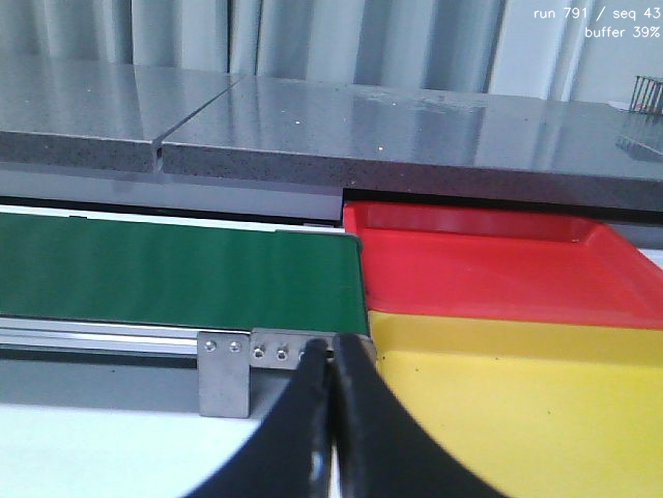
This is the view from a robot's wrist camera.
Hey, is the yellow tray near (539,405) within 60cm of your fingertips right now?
yes
